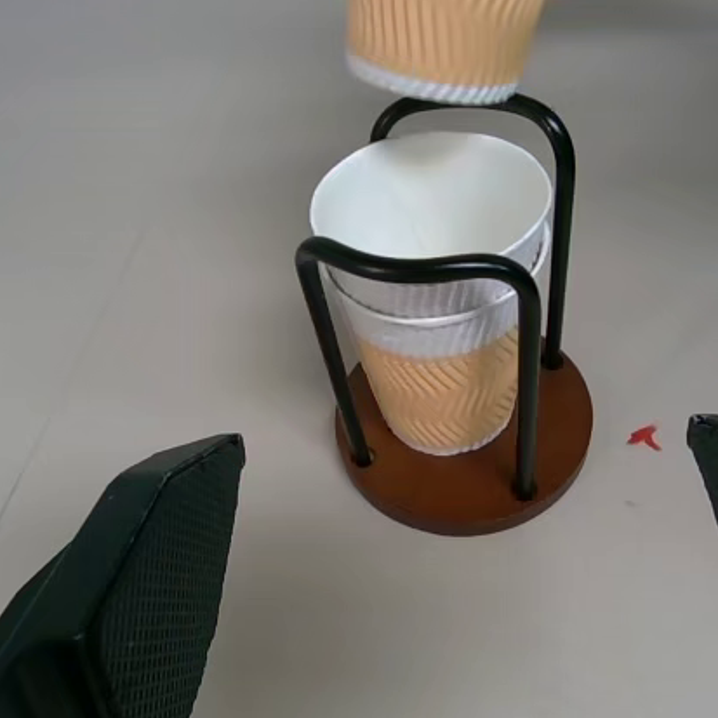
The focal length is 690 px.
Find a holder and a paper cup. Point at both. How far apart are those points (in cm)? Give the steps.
Holder: pixel (472, 492), depth: about 25.1 cm
Paper cup: pixel (444, 14), depth: about 17.1 cm
Gap in the image plane: about 13.6 cm
Depth gap = 25.1 - 17.1 = 8.0 cm
Straight-line distance = sqrt(gap in the image plane^2 + depth gap^2) = sqrt(13.6^2 + 8.0^2) = 15.8 cm
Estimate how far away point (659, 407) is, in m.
0.275
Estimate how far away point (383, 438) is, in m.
0.269
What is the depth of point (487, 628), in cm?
23.1
